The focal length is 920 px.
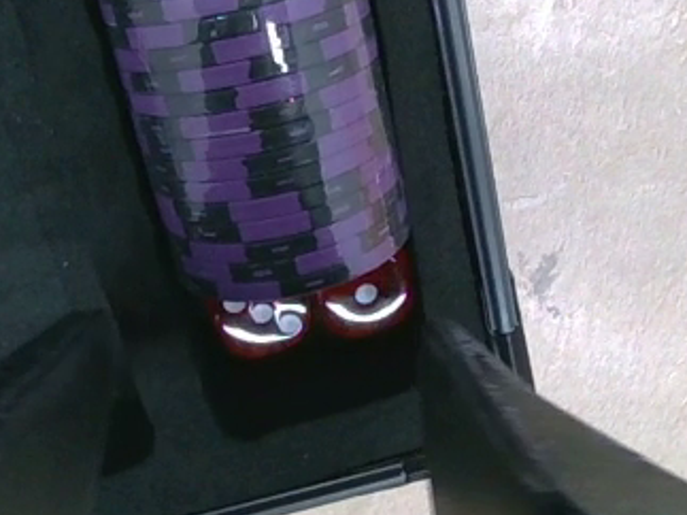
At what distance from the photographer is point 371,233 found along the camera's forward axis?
0.139 meters

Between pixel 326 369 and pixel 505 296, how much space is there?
0.115ft

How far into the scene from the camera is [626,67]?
203 millimetres

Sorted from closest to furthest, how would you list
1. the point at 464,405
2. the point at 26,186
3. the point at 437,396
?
the point at 464,405 < the point at 437,396 < the point at 26,186

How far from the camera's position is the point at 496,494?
93 millimetres

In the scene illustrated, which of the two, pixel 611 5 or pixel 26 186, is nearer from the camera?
pixel 26 186

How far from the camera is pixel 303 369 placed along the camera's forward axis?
170 mm

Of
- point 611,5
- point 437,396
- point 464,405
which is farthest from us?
point 611,5

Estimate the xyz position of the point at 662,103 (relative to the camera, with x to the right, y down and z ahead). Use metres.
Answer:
(0.072, -0.035, 0.208)

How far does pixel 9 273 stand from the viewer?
16.9 centimetres

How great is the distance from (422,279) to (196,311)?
39 mm

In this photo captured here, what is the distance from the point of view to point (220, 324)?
160mm

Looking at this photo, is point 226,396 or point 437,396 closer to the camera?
point 437,396

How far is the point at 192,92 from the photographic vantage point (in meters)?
0.125

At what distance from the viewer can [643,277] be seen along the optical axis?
0.225m

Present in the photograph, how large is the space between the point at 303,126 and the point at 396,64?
0.024 m

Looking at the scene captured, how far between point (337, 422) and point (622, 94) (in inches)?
3.90

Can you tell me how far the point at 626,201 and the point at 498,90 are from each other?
0.042 meters

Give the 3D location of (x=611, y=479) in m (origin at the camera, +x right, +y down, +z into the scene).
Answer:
(0.024, 0.020, 0.085)

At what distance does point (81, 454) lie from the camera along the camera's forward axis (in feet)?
0.422

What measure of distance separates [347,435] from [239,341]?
27mm

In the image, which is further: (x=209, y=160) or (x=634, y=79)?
(x=634, y=79)

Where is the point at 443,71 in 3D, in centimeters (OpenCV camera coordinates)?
(1.6, -3.0, 14.5)
